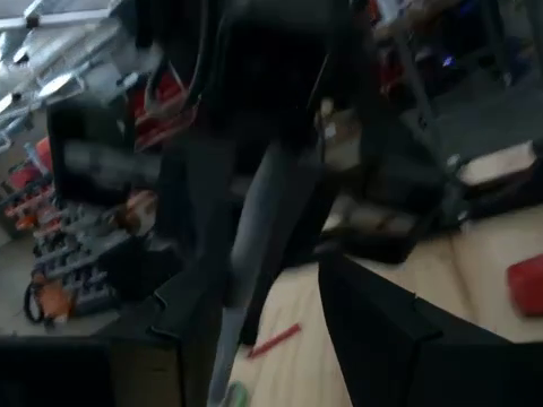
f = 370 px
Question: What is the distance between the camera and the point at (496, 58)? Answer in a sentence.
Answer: The camera is 2.65 m from the point at (496, 58).

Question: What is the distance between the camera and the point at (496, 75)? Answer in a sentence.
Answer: The camera is 2.76 m from the point at (496, 75).

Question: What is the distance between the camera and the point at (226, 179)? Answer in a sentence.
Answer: The camera is 0.14 m from the point at (226, 179).

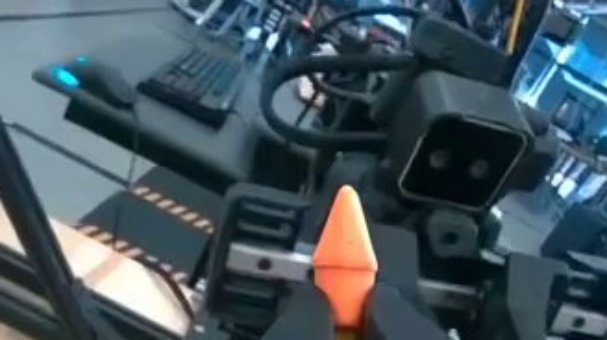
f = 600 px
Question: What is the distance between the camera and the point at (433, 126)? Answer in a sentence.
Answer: The camera is 0.24 m from the point at (433, 126).

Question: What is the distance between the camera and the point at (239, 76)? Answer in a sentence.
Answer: The camera is 1.30 m from the point at (239, 76).

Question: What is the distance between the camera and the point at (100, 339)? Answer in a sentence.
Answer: The camera is 0.51 m from the point at (100, 339).

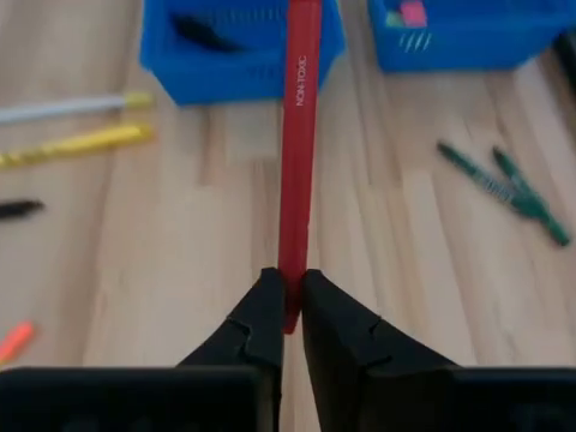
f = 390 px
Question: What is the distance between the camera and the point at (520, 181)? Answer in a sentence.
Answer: The camera is 0.30 m from the point at (520, 181).

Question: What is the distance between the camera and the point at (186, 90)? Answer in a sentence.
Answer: The camera is 0.31 m from the point at (186, 90).

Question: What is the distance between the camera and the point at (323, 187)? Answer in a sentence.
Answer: The camera is 0.30 m from the point at (323, 187).

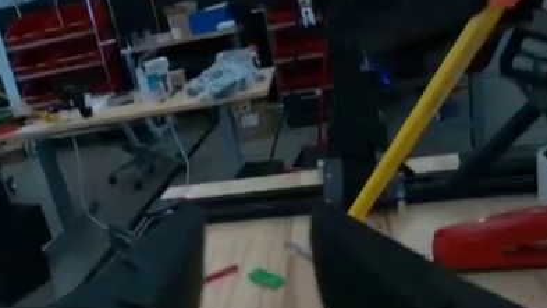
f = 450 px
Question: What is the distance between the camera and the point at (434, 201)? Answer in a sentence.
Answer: The camera is 0.72 m from the point at (434, 201).

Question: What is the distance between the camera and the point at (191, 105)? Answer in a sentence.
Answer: The camera is 2.15 m from the point at (191, 105).

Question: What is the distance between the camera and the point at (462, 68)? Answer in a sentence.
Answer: The camera is 0.15 m from the point at (462, 68).

